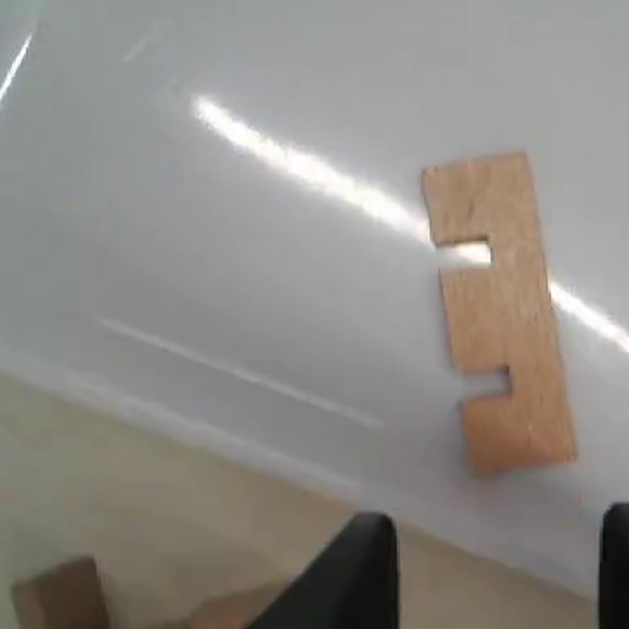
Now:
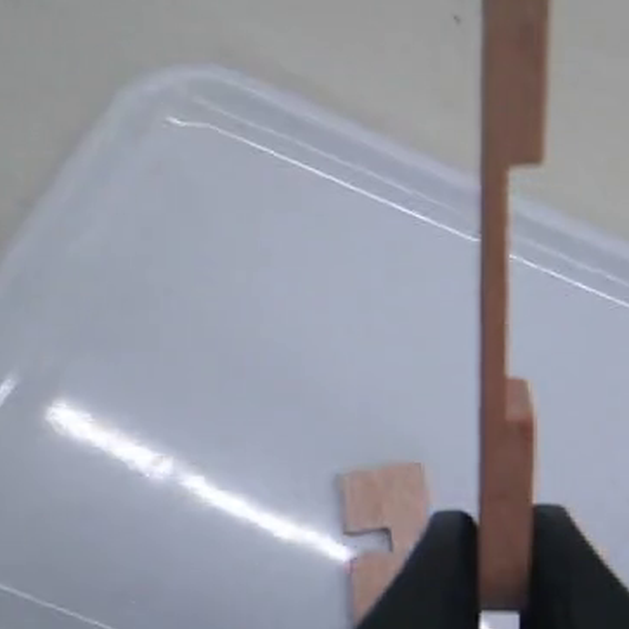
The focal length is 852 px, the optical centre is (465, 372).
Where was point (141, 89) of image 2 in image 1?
out of view
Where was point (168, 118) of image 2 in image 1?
out of view
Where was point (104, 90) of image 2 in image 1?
out of view
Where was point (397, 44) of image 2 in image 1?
out of view
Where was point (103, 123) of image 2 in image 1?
out of view
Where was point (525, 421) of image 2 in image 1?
moved
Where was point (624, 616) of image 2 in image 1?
on the gripper
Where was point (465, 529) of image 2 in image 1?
on the gripper
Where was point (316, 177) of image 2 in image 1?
out of view
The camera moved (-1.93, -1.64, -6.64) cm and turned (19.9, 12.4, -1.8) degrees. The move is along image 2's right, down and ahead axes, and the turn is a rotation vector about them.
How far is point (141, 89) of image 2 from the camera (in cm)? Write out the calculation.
Same point in image 1: out of view, so can't triangulate
Depth: about 30.7 cm
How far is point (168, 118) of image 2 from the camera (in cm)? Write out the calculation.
Same point in image 1: out of view, so can't triangulate
Depth: about 30.6 cm
